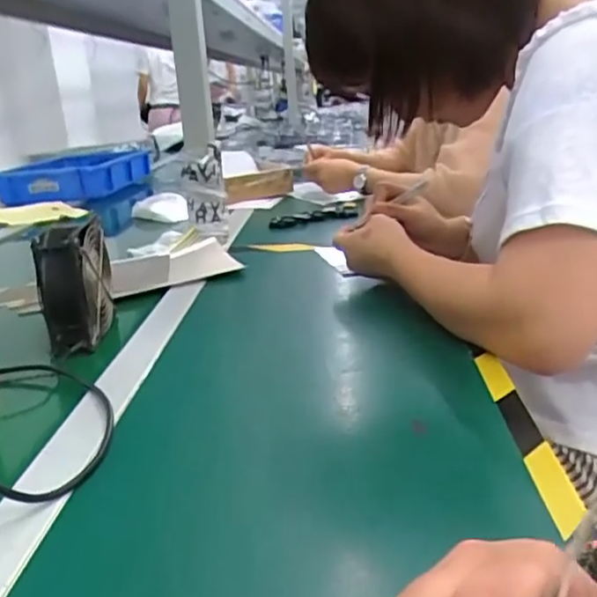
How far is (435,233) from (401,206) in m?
0.061

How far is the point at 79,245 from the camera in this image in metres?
0.622

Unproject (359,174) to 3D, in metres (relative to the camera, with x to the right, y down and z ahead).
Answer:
(0.132, -0.267, 1.362)

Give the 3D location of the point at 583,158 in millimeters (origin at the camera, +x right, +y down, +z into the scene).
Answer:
(229, -113, 508)

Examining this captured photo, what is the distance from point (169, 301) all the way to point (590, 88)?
52.9 centimetres

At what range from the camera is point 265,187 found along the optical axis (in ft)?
4.722

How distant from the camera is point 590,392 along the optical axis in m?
0.653

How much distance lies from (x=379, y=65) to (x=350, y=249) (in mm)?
211

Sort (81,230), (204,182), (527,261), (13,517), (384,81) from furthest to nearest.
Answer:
1. (204,182)
2. (384,81)
3. (81,230)
4. (527,261)
5. (13,517)

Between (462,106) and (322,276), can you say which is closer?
(462,106)

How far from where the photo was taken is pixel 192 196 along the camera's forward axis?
0.960 m

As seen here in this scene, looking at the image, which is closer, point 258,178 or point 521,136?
point 521,136

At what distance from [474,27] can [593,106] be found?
13.8cm

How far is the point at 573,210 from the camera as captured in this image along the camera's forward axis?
50.4 cm

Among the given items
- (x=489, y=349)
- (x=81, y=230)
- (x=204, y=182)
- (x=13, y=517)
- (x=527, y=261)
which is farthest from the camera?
(x=204, y=182)

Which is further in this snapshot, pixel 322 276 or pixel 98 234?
pixel 322 276

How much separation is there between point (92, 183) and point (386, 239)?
3.785 feet

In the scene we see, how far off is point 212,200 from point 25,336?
0.349 meters

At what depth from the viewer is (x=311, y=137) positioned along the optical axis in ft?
9.318

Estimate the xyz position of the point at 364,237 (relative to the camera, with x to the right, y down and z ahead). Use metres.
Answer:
(0.076, -0.070, 0.719)

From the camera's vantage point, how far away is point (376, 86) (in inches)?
28.93

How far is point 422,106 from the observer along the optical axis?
28.96 inches

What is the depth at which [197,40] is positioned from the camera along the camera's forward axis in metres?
0.903
